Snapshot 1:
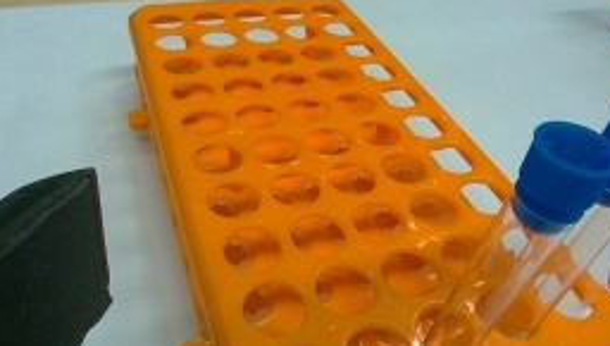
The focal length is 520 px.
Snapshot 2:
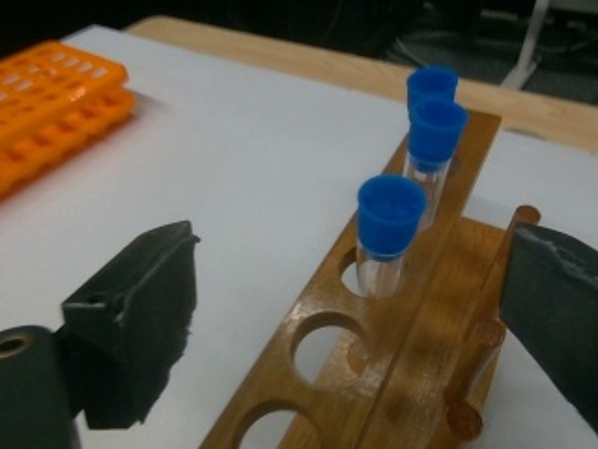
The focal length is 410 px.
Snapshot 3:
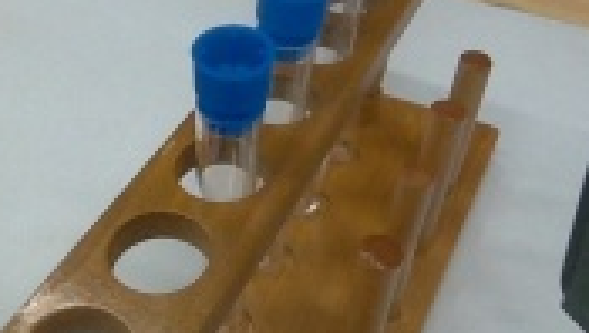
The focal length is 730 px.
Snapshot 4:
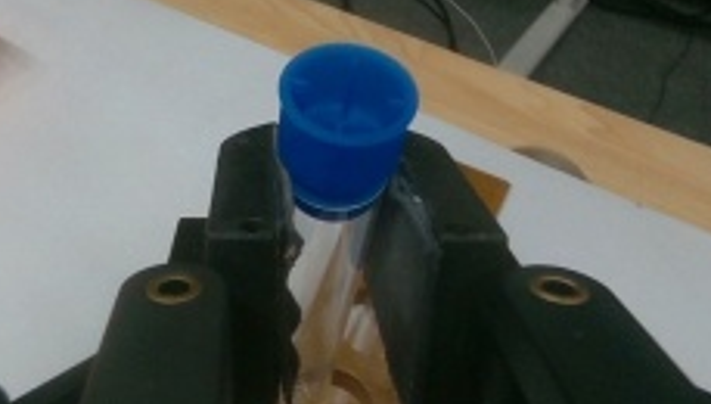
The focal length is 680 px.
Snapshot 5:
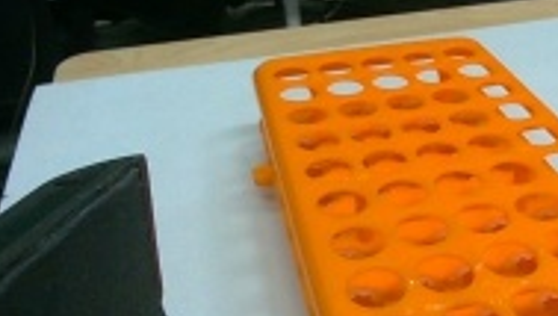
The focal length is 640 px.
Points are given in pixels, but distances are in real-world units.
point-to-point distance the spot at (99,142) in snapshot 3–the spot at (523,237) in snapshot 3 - 0.17 m
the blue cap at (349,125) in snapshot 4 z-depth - 0.07 m
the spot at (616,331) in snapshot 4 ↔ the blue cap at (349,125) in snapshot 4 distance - 0.03 m
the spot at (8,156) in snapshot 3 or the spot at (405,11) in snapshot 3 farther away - the spot at (8,156) in snapshot 3
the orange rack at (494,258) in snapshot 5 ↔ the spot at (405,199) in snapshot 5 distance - 0.04 m
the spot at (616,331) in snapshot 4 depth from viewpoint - 0.07 m
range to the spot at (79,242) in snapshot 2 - 0.28 m
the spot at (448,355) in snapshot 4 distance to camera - 0.08 m
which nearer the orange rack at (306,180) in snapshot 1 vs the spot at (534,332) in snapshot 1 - the spot at (534,332) in snapshot 1
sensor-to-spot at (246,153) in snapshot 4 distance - 0.08 m
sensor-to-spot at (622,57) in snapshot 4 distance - 1.61 m
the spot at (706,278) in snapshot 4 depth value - 0.34 m
